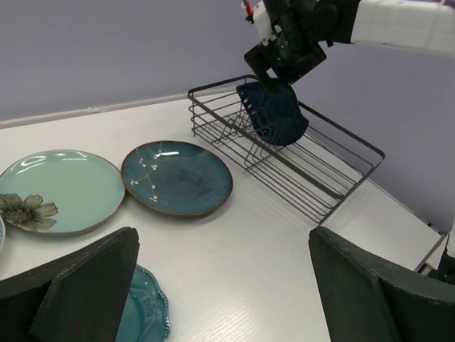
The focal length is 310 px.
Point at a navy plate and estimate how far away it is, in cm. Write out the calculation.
Location: (177, 178)
Edge pixels: (122, 178), (232, 178)
Apparent span = 232 - 122 = 110 px
Actual span ≈ 21.0 cm
Depth = focal length · actual span / apparent span = 310 · 21.0 / 110 = 59.2 cm
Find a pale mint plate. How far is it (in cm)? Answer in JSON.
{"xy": [58, 191], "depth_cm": 52.4}
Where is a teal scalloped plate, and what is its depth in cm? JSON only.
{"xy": [143, 332], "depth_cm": 39.8}
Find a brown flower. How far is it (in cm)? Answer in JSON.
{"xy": [28, 215], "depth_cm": 47.5}
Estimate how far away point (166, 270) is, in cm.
47.9
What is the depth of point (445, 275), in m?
0.481
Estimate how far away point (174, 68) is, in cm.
81.9
